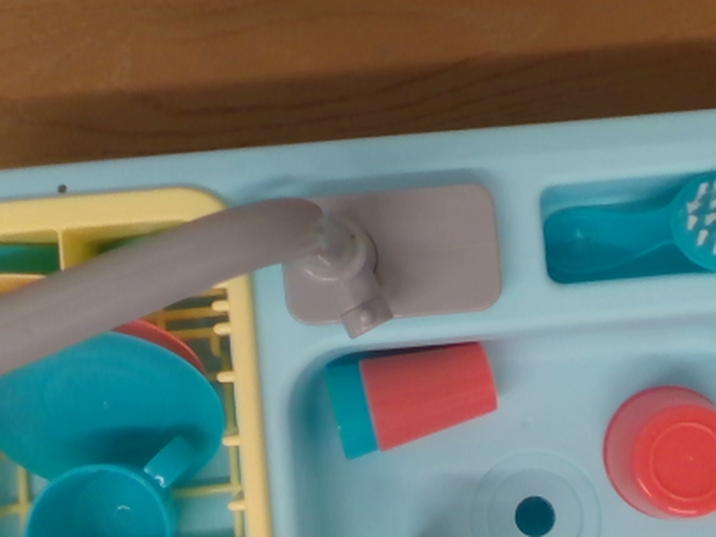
Give an estimate of the distance between the point at <4, 412> and the grey faucet at <106, 307>.
8.7 in
Depth comparison between the grey faucet at <106, 307> and the light blue sink basin at <632, 361>: which is farther?
The light blue sink basin
How far into the scene is the teal cup at <95, 536>, counting from the camera?
19.0 in
What is the depth value of the red-and-teal cup at <412, 397>?
17.7 in
From this vantage point, how far off is the drain at <535, 518>?
18.8 in
